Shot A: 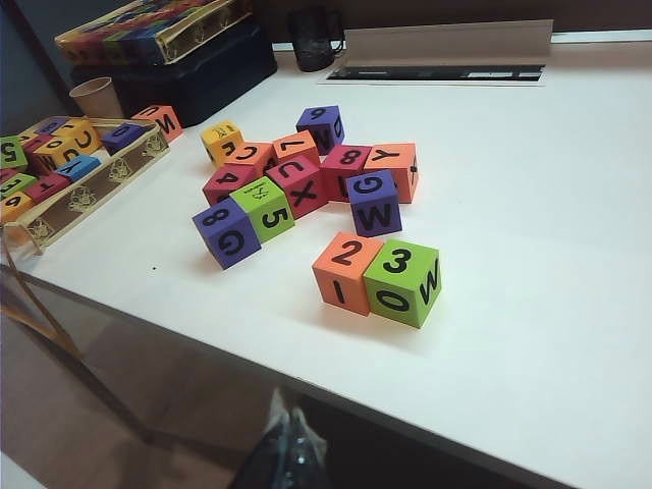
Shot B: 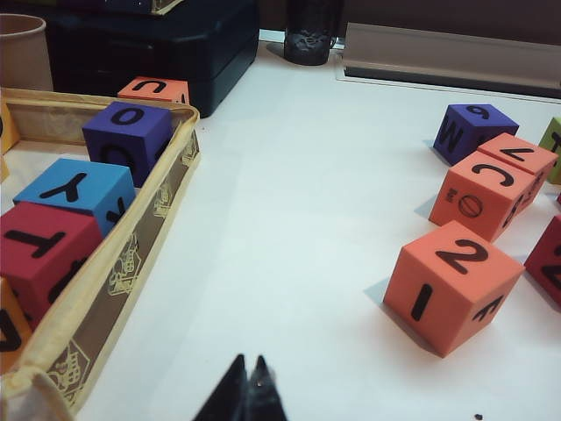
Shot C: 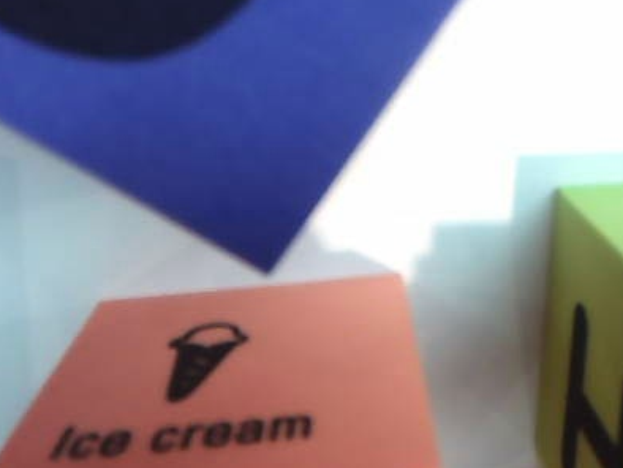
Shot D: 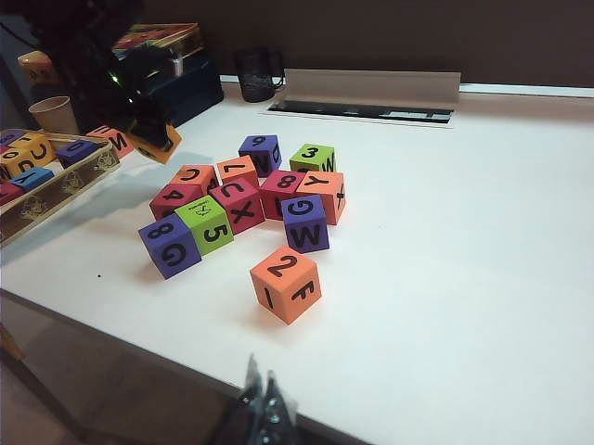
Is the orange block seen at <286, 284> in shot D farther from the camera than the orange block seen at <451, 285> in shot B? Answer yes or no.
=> yes
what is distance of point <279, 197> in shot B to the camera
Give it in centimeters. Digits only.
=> 34.7
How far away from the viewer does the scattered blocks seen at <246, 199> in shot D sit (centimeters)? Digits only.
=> 55.3
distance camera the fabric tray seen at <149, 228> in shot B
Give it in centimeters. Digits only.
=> 27.0
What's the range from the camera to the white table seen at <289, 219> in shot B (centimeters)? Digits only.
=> 32.5
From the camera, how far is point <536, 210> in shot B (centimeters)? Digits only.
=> 36.7
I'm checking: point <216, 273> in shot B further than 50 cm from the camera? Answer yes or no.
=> no
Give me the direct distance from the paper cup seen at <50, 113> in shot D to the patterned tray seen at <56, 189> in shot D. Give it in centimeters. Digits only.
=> 22.0
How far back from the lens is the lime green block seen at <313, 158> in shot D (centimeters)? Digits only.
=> 60.5
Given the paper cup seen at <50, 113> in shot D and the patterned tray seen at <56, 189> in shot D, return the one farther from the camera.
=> paper cup
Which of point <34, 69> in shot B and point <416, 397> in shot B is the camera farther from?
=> point <34, 69> in shot B
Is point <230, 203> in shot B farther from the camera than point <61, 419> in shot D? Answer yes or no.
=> no
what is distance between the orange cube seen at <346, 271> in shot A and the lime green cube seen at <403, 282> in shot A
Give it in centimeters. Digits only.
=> 5.2
